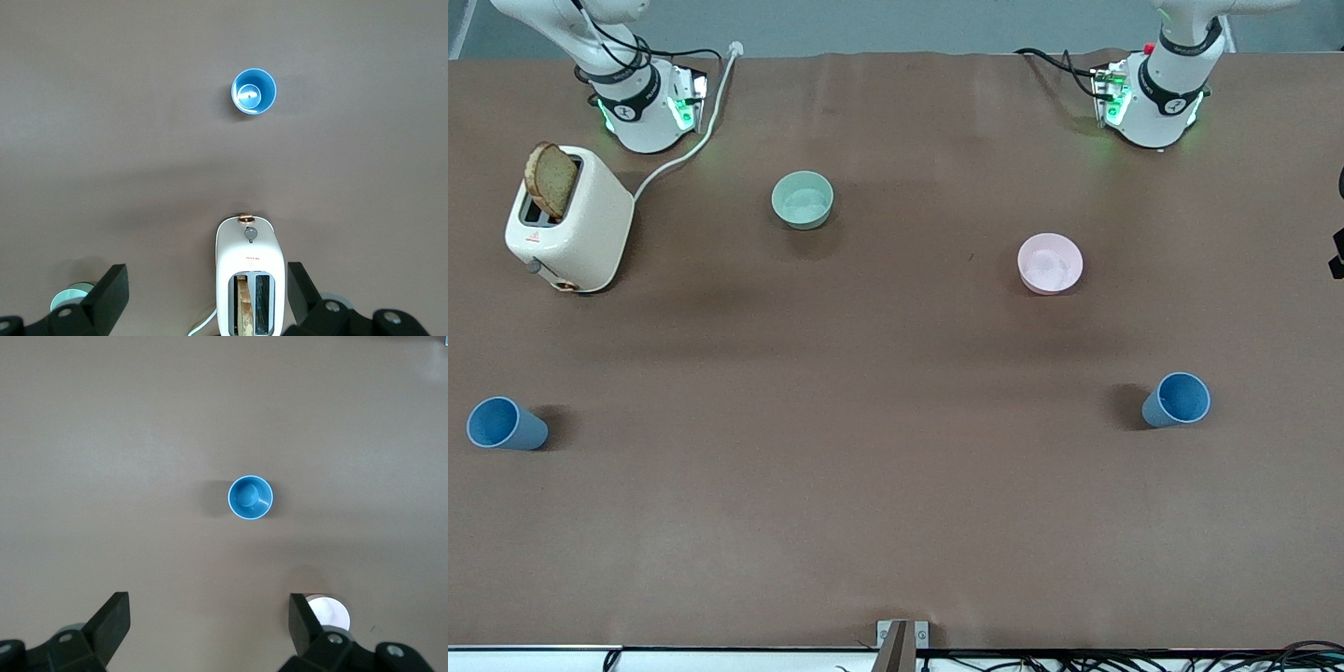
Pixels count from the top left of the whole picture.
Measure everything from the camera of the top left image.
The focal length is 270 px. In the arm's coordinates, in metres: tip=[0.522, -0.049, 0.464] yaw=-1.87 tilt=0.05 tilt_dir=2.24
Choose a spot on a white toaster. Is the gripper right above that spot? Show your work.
White toaster: at (250, 280)
Spot straight below the gripper: (225, 162)
Gap right in the picture ≈ 0.049 m
Gap up in the picture ≈ -0.206 m
Picture right, in the arm's axes = (cos(yaw), sin(yaw)) = (cos(-1.87), sin(-1.87)) = (-0.295, -0.956)
Picture up, in the arm's axes = (-sin(yaw), cos(yaw)) = (0.956, -0.295)
Move = gap right × picture right + gap up × picture up = 0.049 × (-0.295, -0.956) + (-0.206) × (0.956, -0.295) = (-0.211, 0.014) m
Goal = tip + move = (0.522, -0.049) + (-0.211, 0.014) = (0.311, -0.035) m
Distance to move = √((-0.211)² + 0.014²) = 0.211 m
Lined up (within 0.02 m)? 0.211 ≥ 0.02, so no
